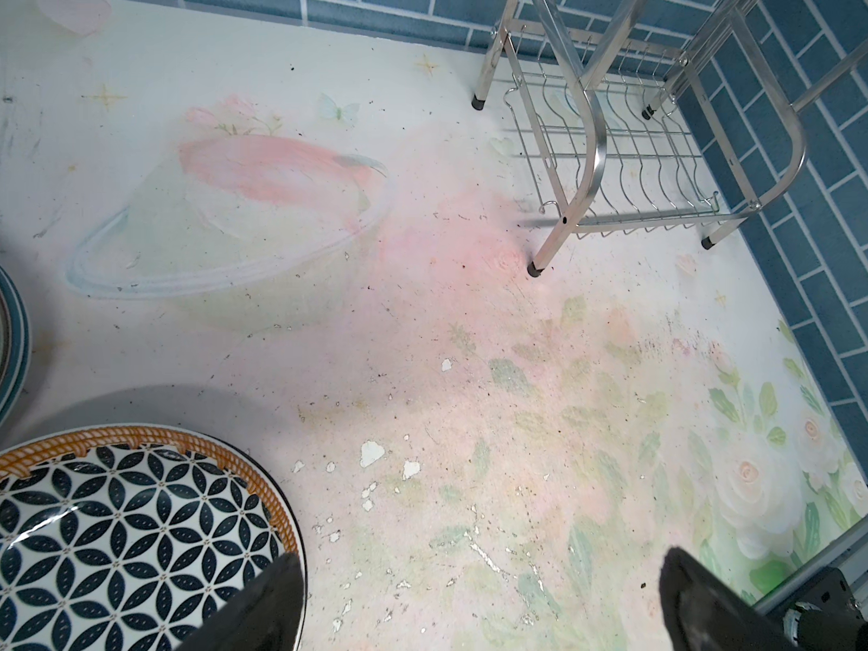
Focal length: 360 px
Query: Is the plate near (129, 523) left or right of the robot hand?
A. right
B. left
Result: B
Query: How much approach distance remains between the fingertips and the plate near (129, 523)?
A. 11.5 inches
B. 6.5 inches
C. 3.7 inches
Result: C
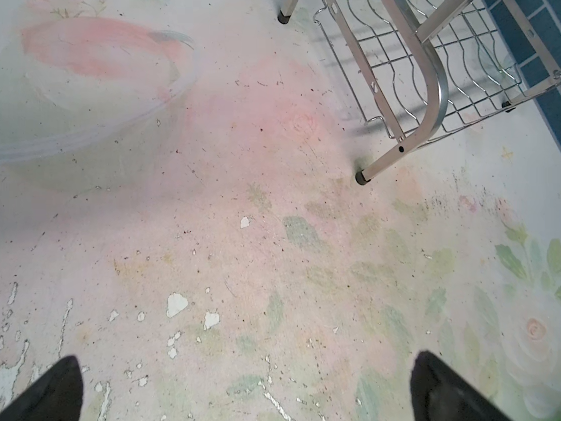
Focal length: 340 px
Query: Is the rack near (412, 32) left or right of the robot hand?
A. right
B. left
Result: A
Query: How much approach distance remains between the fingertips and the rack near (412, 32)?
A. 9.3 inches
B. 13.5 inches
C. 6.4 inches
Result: A
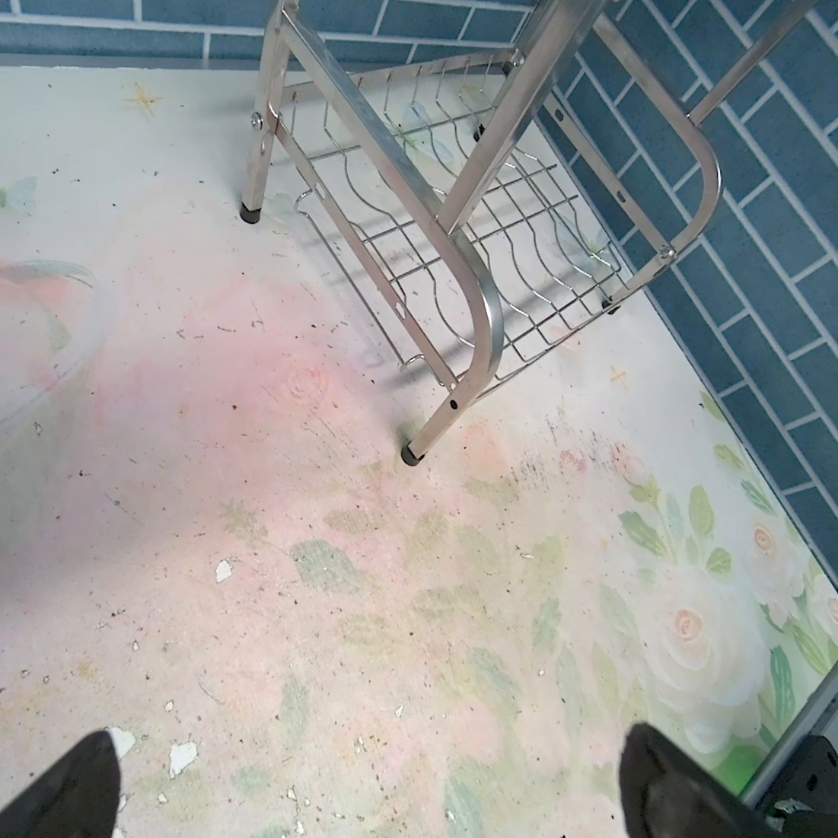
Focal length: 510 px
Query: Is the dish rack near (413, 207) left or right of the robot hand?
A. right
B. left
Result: A
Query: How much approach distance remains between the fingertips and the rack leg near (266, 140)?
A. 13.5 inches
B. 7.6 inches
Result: A
